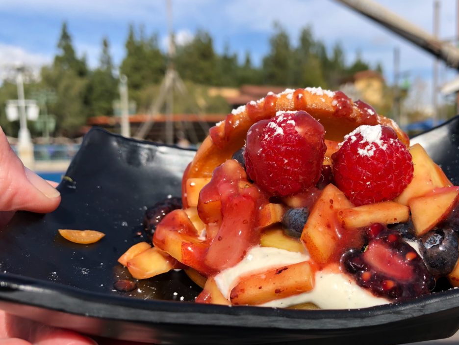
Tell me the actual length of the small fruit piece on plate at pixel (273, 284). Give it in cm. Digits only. 2.4
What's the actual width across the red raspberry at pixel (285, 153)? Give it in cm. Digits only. 2.5
